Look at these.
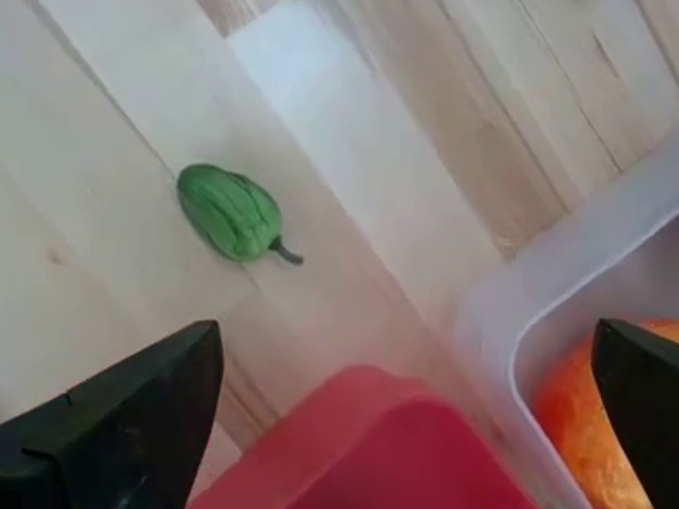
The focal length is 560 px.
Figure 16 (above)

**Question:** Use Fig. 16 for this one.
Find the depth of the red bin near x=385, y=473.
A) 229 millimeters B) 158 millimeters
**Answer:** A) 229 millimeters

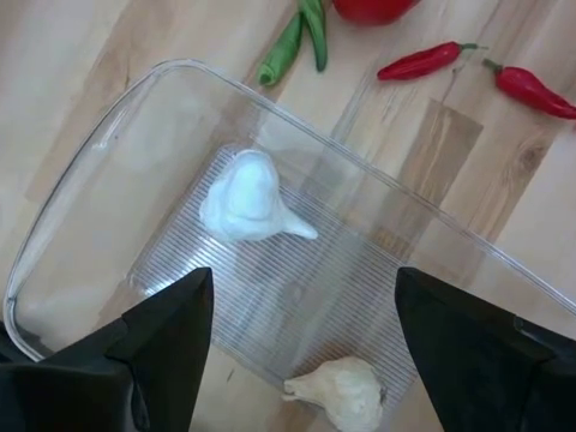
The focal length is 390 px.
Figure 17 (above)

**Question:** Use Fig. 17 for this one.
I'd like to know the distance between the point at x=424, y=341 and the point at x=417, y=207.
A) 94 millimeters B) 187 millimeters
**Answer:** B) 187 millimeters

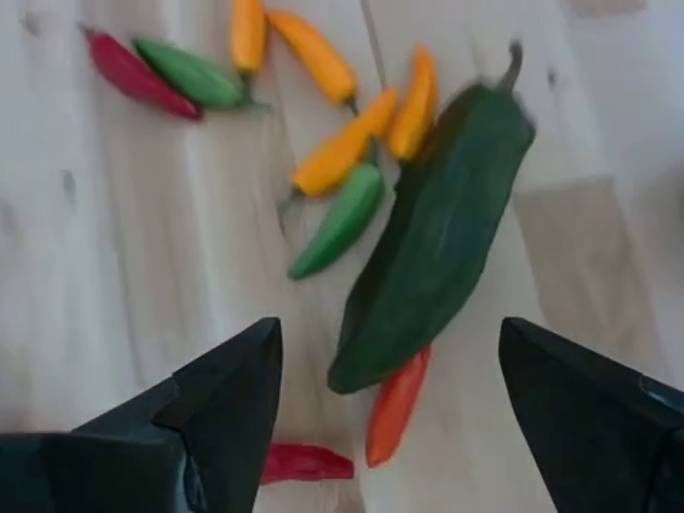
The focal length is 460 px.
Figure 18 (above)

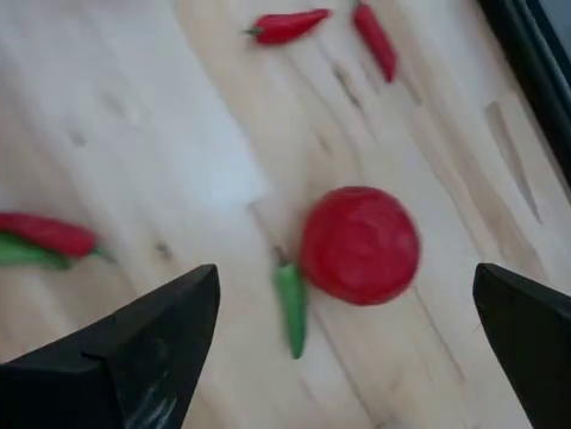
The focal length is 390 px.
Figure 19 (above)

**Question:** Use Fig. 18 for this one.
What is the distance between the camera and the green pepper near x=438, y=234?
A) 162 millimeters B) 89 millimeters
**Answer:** A) 162 millimeters

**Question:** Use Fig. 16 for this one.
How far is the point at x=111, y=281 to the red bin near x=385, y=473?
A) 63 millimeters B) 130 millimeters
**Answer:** B) 130 millimeters

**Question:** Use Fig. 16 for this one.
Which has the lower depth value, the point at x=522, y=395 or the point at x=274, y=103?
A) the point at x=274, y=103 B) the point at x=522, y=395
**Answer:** A) the point at x=274, y=103

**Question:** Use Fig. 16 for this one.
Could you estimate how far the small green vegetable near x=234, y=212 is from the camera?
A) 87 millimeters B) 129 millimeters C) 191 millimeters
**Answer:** C) 191 millimeters

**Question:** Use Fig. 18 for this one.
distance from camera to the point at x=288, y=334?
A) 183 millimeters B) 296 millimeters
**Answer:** A) 183 millimeters

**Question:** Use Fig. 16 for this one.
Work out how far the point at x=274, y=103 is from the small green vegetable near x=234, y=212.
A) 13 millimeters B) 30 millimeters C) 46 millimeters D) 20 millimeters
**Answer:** C) 46 millimeters

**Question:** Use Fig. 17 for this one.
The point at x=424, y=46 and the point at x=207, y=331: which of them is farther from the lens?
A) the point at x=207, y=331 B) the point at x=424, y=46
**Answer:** B) the point at x=424, y=46

